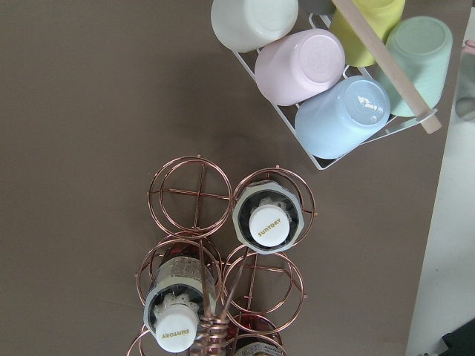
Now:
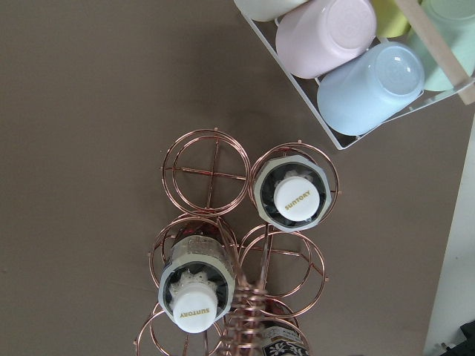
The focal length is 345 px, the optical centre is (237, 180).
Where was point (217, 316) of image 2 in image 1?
[197, 336]
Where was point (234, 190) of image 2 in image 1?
[221, 208]
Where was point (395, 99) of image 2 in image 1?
[363, 128]
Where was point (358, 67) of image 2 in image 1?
[329, 99]
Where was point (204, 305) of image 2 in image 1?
[184, 327]
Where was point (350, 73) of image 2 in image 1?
[322, 104]
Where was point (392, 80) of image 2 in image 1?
[360, 111]
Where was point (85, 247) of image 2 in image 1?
[77, 266]
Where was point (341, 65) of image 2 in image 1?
[314, 96]
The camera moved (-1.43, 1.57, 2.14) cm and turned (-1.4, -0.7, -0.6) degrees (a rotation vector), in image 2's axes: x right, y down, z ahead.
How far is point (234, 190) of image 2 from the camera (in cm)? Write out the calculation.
Match in image 1: (221, 208)
Lens distortion: small
With the camera's turn undone = (221, 208) rotated by (1.4, 0.7, 0.6) degrees = (225, 199)
Shift in x = 225 − 234 = -9 px, too small to triangulate
Depth ≈ 45.5 cm
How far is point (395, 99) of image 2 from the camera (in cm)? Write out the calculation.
Match in image 1: (363, 128)
Lens distortion: small
With the camera's turn undone = (363, 128) rotated by (1.4, 0.7, 0.6) degrees = (369, 120)
Shift in x = 369 − 395 = -26 px
Pixels from centre = 369 − 237 = 132 px
Depth = (focal length × move right − pixels from centre × move ahead) / shift = (345 × (-1.43) − 132 × 2.14) / (-26) = (-493.35 − 282.48) / (-26) = -775.83 / (-26) = 29.8 cm
